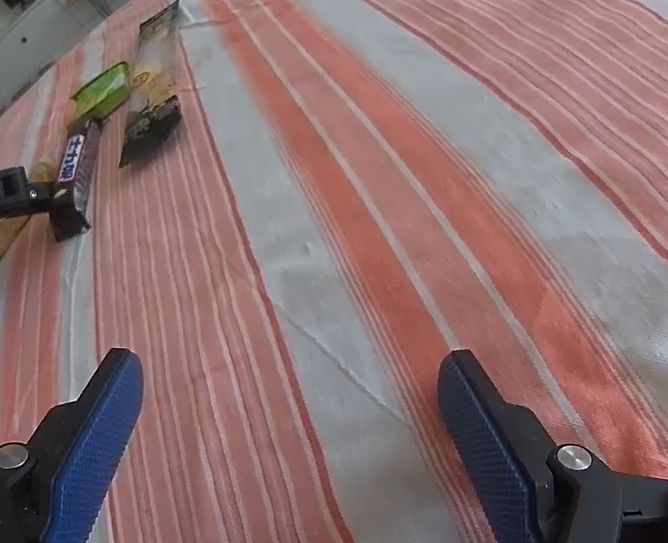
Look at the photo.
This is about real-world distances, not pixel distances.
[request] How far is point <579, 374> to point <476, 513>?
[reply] Roughly 4.3 centimeters.
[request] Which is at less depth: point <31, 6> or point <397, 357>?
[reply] Point <397, 357>.
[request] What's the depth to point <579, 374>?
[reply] Roughly 11.4 centimeters.
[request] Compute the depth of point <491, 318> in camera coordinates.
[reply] Roughly 13.3 centimeters.
